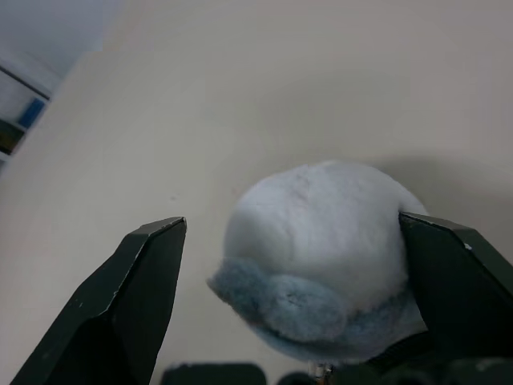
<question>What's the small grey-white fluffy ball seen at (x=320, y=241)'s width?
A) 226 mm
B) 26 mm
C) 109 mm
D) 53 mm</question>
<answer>D</answer>
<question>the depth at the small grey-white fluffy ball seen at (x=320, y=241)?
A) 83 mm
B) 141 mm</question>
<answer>A</answer>
